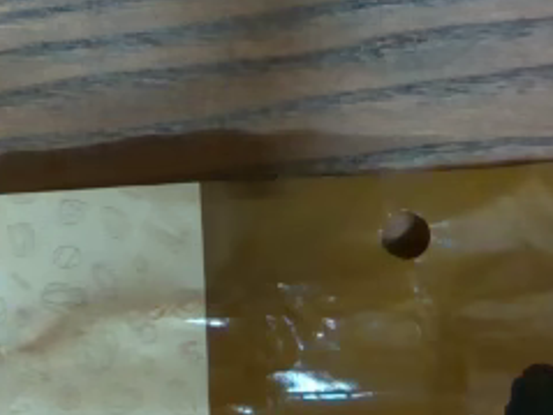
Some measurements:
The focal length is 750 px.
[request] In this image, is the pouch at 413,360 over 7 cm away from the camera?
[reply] Yes.
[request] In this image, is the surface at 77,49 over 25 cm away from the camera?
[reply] No.
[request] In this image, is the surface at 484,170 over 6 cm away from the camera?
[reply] Yes.
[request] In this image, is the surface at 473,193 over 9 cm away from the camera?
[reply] Yes.
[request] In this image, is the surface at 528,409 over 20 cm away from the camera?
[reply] No.
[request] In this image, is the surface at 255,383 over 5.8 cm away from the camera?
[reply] Yes.
